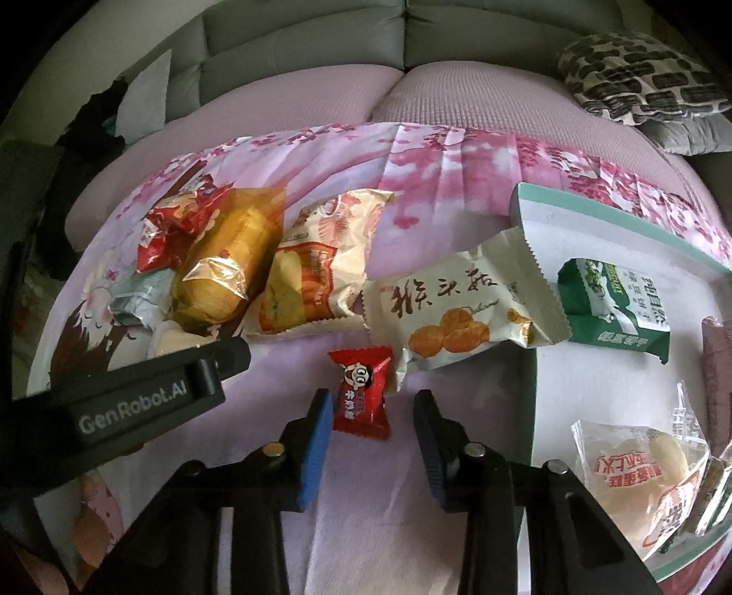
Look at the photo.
Which has the larger depth value, the point at [583, 339] or the point at [270, 137]?
=> the point at [270, 137]
Any idea how far the point at [410, 162] is from the point at [583, 339]?
=> approximately 18.7 cm
By how much does the camera's distance to the point at [469, 353] exceed its distance to the point at [294, 448]?
=> approximately 3.0 cm
I'd like to know which is nearer the camera: the point at [410, 162] or the point at [269, 450].
=> the point at [269, 450]
In the actual world, the point at [287, 165] is how far from the point at [270, 137]?
=> approximately 10.7 cm
Compute the depth of the point at [287, 165] in camera coordinates.
=> approximately 23.0 cm
